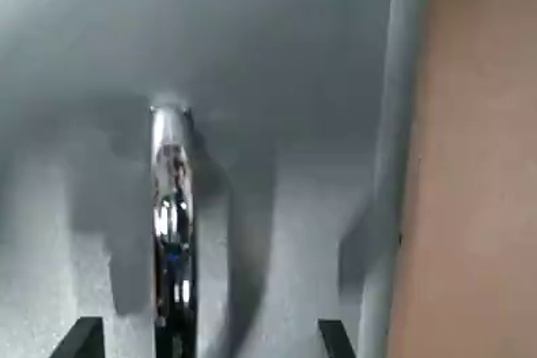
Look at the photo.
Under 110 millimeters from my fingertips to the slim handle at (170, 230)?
Yep

